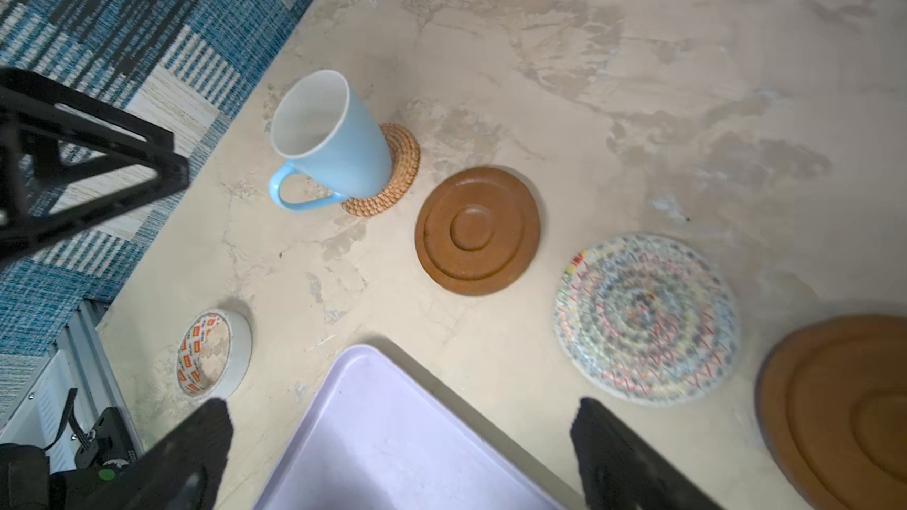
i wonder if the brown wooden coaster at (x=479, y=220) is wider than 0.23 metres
no

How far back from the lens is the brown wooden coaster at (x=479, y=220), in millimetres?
316 millimetres

